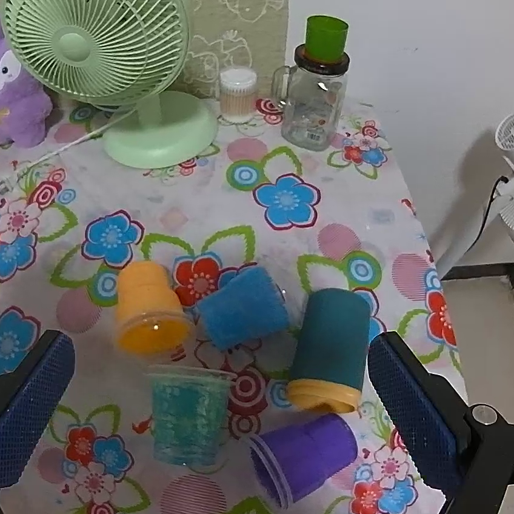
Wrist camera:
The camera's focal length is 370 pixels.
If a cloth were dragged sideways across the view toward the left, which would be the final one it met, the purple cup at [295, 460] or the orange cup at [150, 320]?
The orange cup.
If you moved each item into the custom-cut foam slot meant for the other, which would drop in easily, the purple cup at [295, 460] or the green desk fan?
The purple cup.
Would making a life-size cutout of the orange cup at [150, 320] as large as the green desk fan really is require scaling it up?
Yes.
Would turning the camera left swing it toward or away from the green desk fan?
Toward.
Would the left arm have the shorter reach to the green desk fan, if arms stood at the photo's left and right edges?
Yes.
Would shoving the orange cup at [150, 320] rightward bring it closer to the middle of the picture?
Yes.
